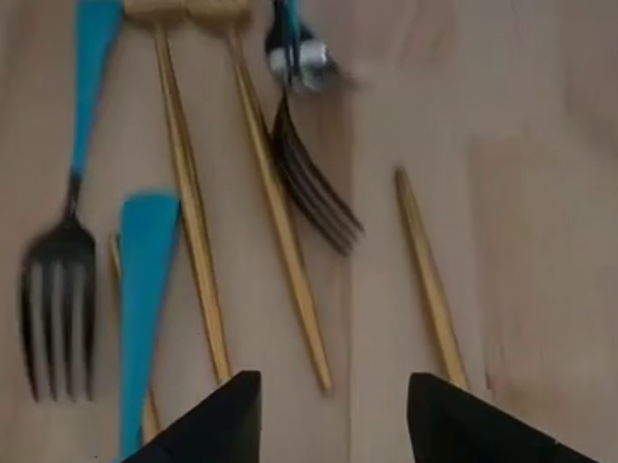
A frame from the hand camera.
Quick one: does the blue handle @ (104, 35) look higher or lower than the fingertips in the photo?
higher
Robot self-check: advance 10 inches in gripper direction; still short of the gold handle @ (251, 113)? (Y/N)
N
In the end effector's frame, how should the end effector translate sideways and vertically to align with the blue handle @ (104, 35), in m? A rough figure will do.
0.09 to the left, then 0.08 up
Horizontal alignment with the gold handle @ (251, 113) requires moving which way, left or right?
left
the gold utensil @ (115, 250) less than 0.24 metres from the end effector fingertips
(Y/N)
Y
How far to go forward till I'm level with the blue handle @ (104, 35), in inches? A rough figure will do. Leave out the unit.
6
